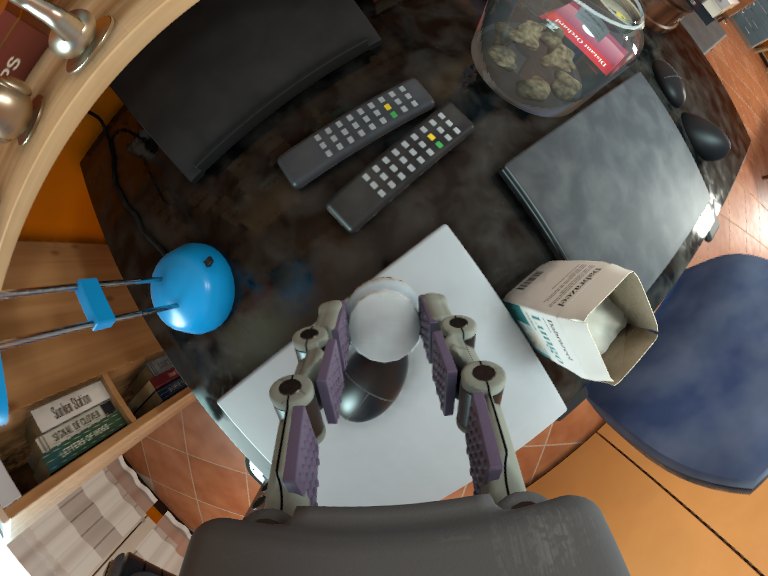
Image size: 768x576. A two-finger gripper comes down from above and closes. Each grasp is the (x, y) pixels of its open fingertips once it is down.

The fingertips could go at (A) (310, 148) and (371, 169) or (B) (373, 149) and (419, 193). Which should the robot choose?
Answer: B

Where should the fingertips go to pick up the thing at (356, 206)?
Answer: [[381, 144], [424, 187]]

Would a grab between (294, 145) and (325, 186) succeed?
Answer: No

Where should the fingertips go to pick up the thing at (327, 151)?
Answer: [[342, 111], [373, 153]]

